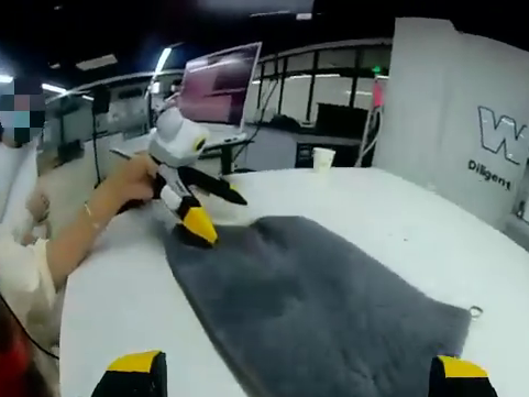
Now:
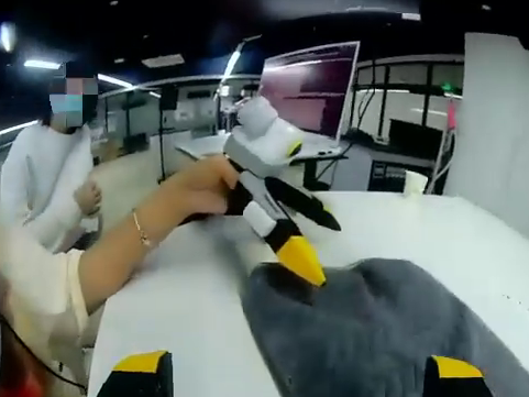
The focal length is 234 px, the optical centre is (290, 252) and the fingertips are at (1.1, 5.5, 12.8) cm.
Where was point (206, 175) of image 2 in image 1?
[136, 169]
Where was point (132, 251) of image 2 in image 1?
[85, 234]
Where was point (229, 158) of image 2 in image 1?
[151, 155]
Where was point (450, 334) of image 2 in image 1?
[336, 267]
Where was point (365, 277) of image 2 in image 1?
[260, 231]
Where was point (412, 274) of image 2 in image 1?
[301, 224]
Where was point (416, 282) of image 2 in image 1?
[303, 230]
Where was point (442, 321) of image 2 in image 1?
[328, 257]
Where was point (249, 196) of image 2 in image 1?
[164, 182]
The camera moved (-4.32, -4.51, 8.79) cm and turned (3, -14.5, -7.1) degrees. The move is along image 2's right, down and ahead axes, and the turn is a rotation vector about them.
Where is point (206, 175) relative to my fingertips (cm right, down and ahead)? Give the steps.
In image 1: (136, 169)
Lens distortion: too large to triangulate
Depth ≈ 24.5 cm
Right of the camera ≈ -9.7 cm
Down from the camera ≈ -8.9 cm
From the fingertips = (right, down, depth) - fingertips = (-9.7, -8.9, 24.5) - (1.1, 5.5, 12.8) = (-10.8, -14.4, 11.7) cm
Is that point where the fingertips would close? no
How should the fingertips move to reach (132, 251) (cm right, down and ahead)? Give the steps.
In image 1: (85, 234)
Lens distortion: too large to triangulate
Depth ≈ 23.6 cm
Right of the camera ≈ -19.2 cm
Down from the camera ≈ -0.2 cm
From the fingertips = (right, down, depth) - fingertips = (-19.2, -0.2, 23.6) - (1.1, 5.5, 12.8) = (-20.3, -5.7, 10.8) cm
Is that point where the fingertips would close? no
